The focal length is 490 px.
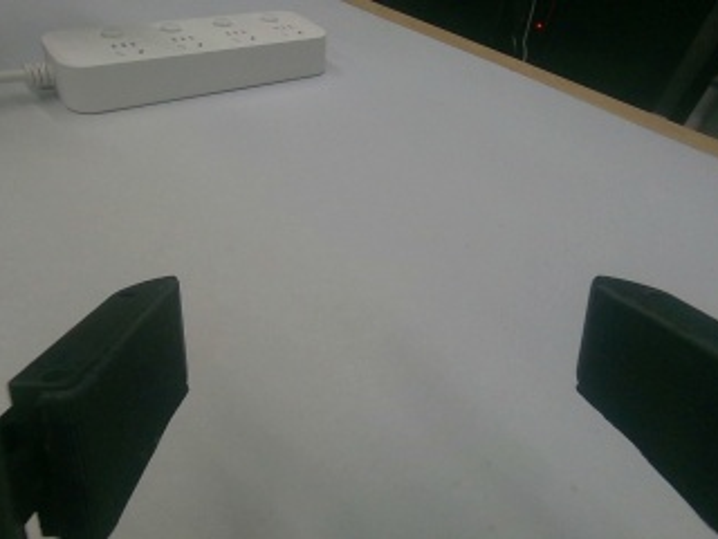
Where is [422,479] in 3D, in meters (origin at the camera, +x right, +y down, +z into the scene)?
(0.021, 0.071, 0.166)

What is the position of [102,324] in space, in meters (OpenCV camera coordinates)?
(-0.040, 0.008, 0.072)

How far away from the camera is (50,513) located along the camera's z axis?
5.9cm

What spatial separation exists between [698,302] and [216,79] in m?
0.33

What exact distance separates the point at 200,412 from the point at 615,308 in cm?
13.6

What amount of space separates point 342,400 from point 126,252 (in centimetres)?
12.2

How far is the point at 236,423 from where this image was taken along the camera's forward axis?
0.17 m

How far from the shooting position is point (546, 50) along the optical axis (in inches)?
71.73

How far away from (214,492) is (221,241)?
0.12 metres

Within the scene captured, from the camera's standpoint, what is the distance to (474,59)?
49.9 centimetres

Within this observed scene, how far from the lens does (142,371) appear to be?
7.3 cm

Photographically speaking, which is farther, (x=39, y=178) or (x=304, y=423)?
(x=39, y=178)

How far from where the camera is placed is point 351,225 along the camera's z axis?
0.26 meters

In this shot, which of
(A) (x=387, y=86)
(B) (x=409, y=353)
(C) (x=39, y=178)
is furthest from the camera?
(A) (x=387, y=86)

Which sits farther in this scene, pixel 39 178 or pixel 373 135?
pixel 373 135

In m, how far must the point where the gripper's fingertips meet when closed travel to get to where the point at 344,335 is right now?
0.10

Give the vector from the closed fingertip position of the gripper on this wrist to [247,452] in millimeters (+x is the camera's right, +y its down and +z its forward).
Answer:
(-39, 55, 49)

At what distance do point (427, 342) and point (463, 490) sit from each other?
63mm

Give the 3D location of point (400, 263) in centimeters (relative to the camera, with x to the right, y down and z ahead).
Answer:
(2.0, -0.3, 24.6)

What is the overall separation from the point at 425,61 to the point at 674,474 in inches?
17.79

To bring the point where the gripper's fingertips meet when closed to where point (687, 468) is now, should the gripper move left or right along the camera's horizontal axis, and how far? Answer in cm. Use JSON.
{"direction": "right", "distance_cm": 5.0}

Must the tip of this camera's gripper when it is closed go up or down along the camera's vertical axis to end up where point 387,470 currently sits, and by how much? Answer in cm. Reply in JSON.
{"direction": "down", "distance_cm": 6.2}

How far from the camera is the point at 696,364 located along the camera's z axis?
0.255ft

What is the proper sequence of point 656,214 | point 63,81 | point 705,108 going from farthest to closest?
point 705,108 > point 656,214 > point 63,81

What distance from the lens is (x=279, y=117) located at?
342mm

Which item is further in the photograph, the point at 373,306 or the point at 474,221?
the point at 474,221

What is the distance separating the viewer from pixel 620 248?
288 mm
